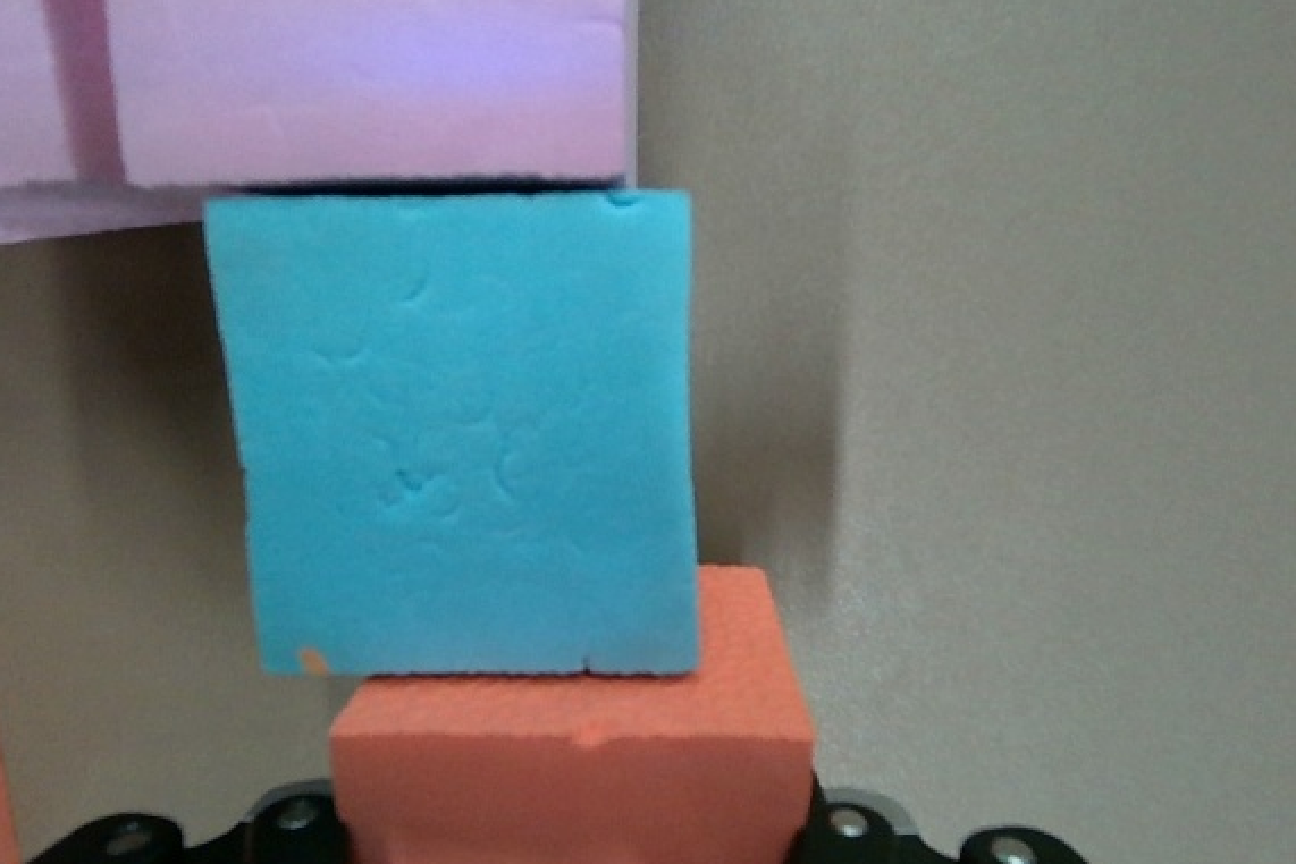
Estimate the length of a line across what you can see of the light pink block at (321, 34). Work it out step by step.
Physical size: about 5.8 cm
Edge pixels: (110, 34), (627, 34)
Apparent size = 627 - 110 = 517 px
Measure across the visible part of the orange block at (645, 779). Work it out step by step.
Physical size: about 6.0 cm
Edge pixels: (352, 832), (812, 750)
Apparent size = sqrt((812 - 352)^2 + (832 - 750)^2) = 467 px
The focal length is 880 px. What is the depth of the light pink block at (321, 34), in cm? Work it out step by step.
Depth = focal length * physical size / apparent size = 880 * 5.8 / 517 = 9.9 cm
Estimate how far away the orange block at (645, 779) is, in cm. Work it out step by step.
Depth = focal length * physical size / apparent size = 880 * 6.0 / 467 = 11.3 cm
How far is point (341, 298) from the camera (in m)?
0.101
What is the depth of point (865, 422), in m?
0.165
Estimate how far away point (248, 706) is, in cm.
17.7
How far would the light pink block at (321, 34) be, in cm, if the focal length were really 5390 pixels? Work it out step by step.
Depth = focal length * physical size / apparent size = 5390 * 5.8 / 517 = 60.5 cm
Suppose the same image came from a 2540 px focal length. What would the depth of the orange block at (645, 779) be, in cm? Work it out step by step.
Depth = focal length * physical size / apparent size = 2540 * 6.0 / 467 = 32.6 cm
